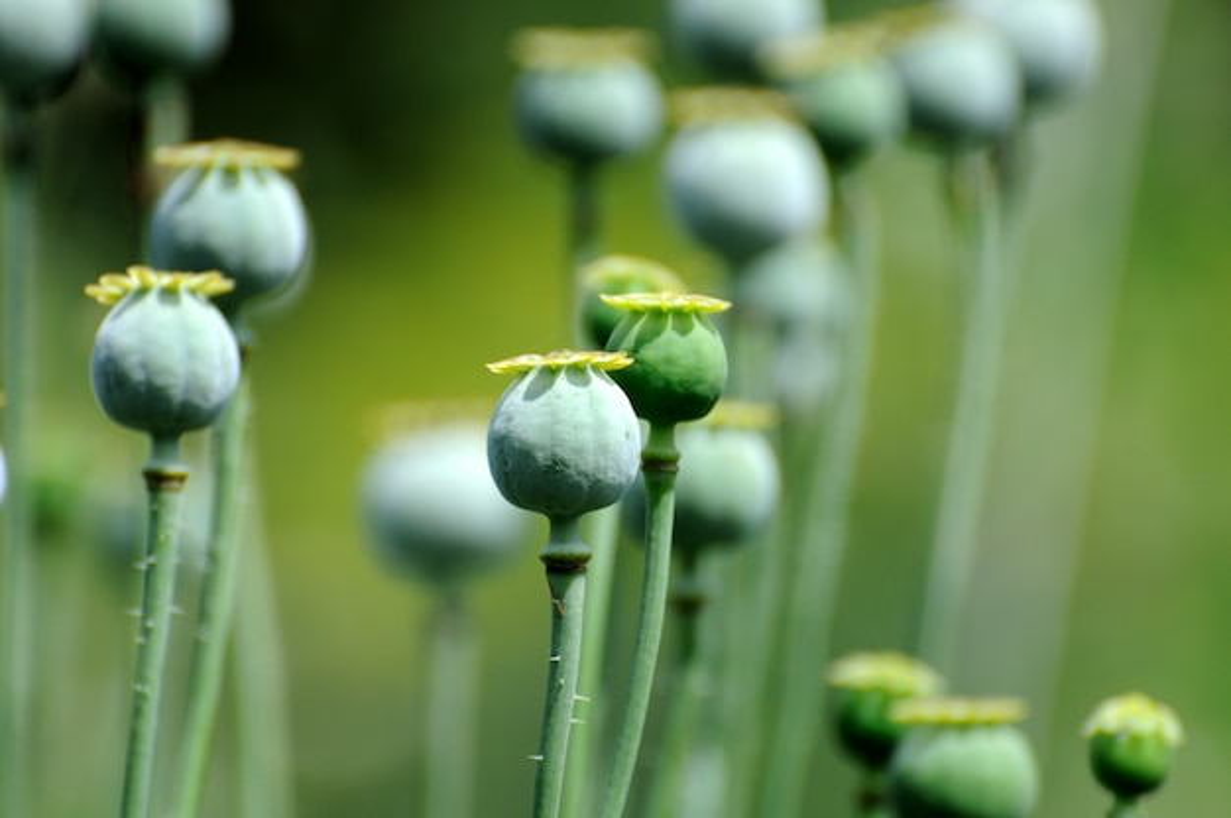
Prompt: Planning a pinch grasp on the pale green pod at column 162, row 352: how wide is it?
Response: The real width of the pale green pod at column 162, row 352 is roughly 1.5 inches.

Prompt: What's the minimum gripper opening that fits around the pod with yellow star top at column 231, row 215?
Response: The width across the pod with yellow star top at column 231, row 215 works out to 1.8 inches.

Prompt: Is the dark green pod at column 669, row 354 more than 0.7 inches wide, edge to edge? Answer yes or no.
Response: Yes

